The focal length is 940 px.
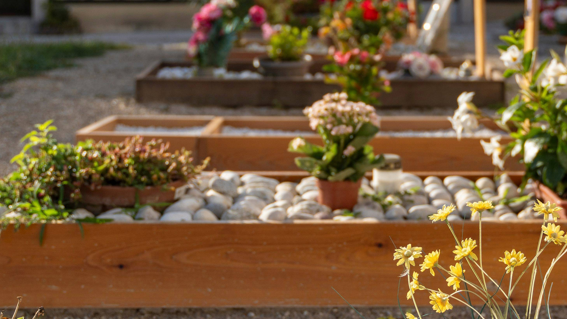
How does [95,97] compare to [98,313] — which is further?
[95,97]

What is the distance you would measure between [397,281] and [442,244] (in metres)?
0.25

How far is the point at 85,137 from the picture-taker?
5.73 meters

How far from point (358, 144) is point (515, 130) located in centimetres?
89

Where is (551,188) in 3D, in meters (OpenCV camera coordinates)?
(1.17, 0.13, 4.02)

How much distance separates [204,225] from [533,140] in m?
1.45

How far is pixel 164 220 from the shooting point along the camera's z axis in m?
4.04

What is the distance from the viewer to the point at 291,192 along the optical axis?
15.5ft

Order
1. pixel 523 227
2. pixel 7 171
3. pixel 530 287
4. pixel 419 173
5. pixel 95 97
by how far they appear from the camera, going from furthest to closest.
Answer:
1. pixel 95 97
2. pixel 7 171
3. pixel 419 173
4. pixel 523 227
5. pixel 530 287

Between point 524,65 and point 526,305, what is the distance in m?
1.23

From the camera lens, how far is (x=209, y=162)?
222 inches

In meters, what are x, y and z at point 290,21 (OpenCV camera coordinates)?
(0.10, -1.71, 11.71)

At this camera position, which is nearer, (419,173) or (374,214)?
(374,214)

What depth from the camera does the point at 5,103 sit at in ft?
29.8

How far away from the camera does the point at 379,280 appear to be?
3635 millimetres

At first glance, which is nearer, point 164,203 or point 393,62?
point 164,203

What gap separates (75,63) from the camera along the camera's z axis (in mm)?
12111

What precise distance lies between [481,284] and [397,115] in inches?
235

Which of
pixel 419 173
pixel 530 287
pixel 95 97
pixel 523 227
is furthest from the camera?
pixel 95 97

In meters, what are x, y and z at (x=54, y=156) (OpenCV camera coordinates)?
(-0.96, -0.01, 4.13)

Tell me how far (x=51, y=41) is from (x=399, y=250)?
13.5 meters

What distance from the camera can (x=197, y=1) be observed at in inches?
597

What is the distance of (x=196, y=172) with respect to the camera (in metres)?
4.45
